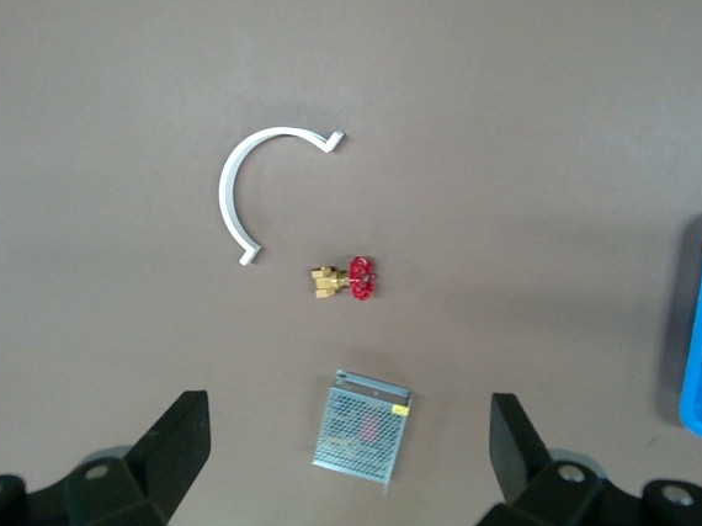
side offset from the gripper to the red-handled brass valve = left by 0.049 m
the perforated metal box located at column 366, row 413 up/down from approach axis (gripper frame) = down by 0.188 m
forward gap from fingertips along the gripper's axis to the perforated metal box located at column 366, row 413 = 0.408 m
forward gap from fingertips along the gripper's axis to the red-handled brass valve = 0.411 m
